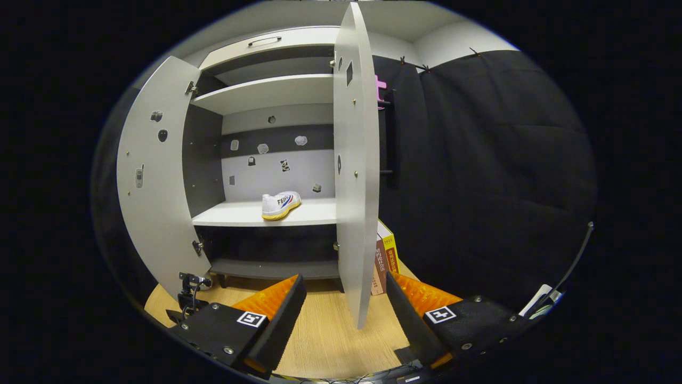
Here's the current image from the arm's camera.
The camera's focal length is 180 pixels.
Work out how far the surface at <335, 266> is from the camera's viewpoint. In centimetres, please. 48.4
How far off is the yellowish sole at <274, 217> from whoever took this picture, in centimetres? 42.1
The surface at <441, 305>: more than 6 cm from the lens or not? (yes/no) Yes
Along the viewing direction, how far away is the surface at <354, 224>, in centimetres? 22.7
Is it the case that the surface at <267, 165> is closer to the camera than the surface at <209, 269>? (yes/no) No
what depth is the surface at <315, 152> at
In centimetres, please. 68.6
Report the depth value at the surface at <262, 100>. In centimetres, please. 49.0
